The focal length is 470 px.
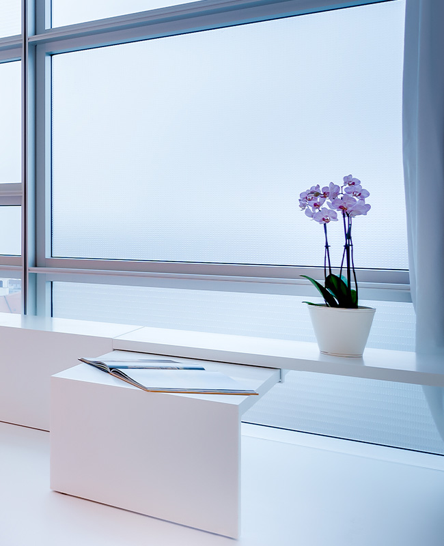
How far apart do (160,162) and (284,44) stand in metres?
0.64

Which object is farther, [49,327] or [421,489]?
[49,327]

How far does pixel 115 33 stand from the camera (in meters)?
1.92

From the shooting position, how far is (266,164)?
5.66ft

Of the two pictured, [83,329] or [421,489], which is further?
[83,329]

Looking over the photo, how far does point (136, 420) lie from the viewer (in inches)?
45.1

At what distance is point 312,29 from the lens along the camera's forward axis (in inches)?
65.1

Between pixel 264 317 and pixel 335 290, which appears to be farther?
pixel 264 317

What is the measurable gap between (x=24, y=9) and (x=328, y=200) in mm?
1634

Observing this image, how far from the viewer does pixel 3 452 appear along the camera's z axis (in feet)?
4.77

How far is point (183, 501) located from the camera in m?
1.09

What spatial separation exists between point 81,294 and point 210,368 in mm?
933

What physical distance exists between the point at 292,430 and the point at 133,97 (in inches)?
56.8

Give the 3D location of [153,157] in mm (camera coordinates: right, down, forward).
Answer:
(-277, -467, 1885)

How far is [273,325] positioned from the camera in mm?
1737

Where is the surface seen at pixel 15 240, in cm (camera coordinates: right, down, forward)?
(-96, -15, 218)

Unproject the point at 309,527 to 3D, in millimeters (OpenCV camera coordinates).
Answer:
(209, 606, 1111)

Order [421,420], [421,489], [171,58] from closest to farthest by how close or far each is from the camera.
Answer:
[421,489], [421,420], [171,58]

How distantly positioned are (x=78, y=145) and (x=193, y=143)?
1.80ft

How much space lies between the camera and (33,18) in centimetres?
206

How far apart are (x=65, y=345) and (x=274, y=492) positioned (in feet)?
2.73

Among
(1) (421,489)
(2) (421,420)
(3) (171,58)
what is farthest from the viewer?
(3) (171,58)

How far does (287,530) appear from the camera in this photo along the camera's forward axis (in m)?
1.10
